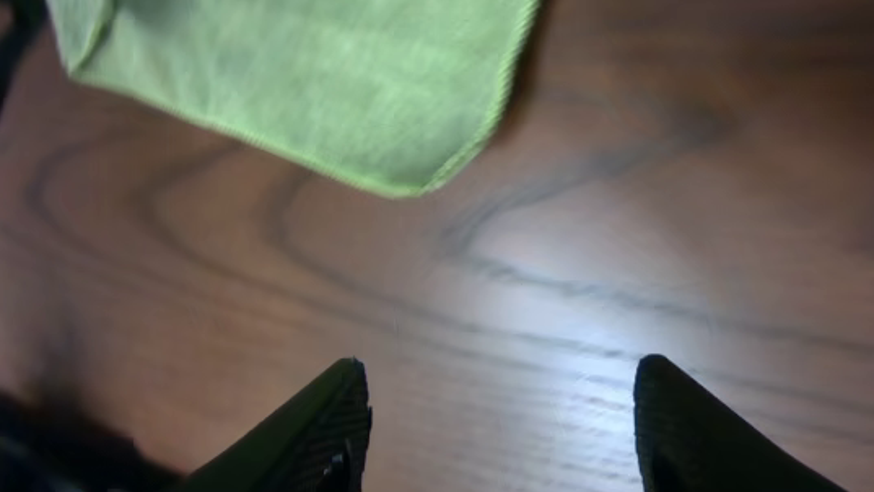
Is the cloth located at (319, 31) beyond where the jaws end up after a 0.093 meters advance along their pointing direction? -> yes
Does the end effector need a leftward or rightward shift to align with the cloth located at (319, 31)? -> left
